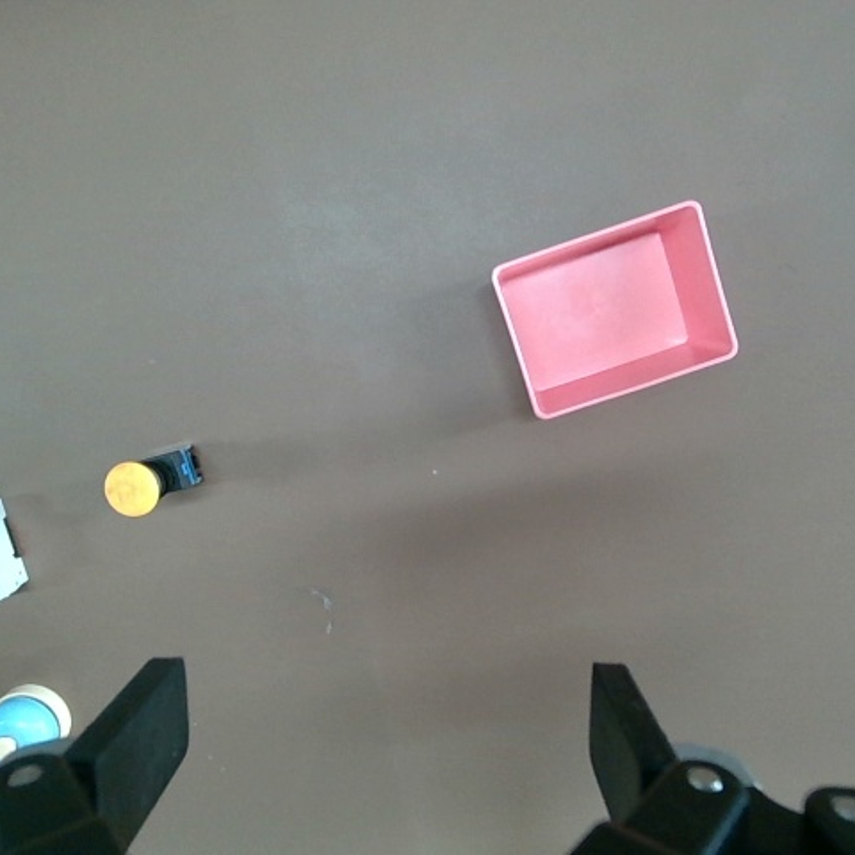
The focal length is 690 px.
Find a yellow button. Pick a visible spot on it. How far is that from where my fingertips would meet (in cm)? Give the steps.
Where the fingertips would meet: pixel (395, 681), depth ≈ 16.4 cm
Yellow button: pixel (134, 488), depth ≈ 47.5 cm
Forward = object depth - fingertip depth = 47.5 - 16.4 = 31.1 cm
Right of the fingertips ≈ -20.1 cm
Down from the fingertips ≈ -1.9 cm
Distance = √(forward² + right² + down²) = √(31.1² + (-20.1)² + (-1.9)²) = 37.1 cm
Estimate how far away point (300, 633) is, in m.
0.575
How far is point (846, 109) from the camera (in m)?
0.504
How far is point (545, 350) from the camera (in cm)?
53.4
